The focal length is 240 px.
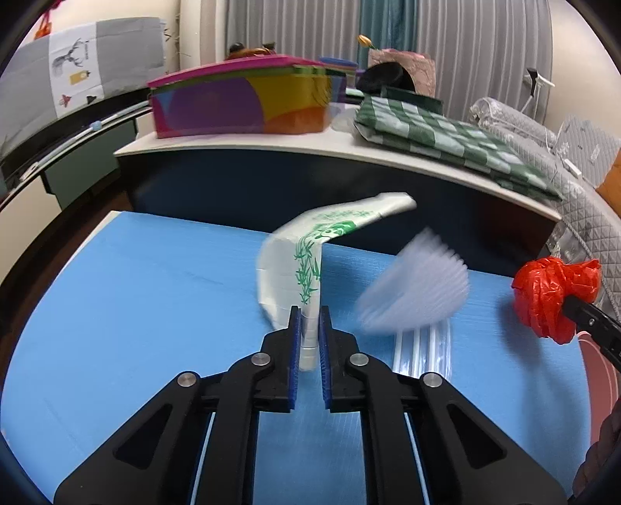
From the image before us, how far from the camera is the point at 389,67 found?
450 mm

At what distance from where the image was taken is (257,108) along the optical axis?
0.687ft

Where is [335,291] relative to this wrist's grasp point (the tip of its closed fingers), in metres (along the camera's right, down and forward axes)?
(0.022, -0.001, 0.075)

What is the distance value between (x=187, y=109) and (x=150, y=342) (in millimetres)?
254

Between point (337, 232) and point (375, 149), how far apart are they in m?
0.123

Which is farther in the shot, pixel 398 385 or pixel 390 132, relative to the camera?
pixel 390 132

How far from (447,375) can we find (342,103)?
1.270ft

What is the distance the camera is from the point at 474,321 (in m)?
0.180

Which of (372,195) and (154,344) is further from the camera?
(372,195)

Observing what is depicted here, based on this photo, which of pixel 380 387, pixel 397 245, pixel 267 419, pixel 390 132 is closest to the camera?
pixel 380 387

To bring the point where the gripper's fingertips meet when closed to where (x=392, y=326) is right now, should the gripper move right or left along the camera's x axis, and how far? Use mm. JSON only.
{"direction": "right", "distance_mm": 57}

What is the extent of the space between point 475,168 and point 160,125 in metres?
0.379

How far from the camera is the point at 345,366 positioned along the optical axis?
0.250 ft

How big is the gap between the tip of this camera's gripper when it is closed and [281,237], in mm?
46

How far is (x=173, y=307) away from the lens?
185mm

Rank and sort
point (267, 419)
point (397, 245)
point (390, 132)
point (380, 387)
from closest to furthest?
point (380, 387) → point (267, 419) → point (390, 132) → point (397, 245)

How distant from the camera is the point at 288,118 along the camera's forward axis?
21.3 centimetres

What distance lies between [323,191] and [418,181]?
0.088 m

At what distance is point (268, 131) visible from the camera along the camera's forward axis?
225 mm

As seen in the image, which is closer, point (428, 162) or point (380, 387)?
point (380, 387)

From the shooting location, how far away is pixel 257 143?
0.206 m

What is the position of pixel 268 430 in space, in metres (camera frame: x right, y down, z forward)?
(-0.028, 0.114, 0.122)

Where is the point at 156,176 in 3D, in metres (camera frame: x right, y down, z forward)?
(-0.201, -0.099, 0.252)

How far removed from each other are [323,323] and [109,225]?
36.1 cm

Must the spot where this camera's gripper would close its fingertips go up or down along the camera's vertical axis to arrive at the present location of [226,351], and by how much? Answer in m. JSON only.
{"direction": "down", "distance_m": 0.039}

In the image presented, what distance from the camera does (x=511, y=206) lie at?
0.170 m

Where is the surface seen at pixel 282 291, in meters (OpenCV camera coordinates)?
(-0.017, 0.022, 0.138)
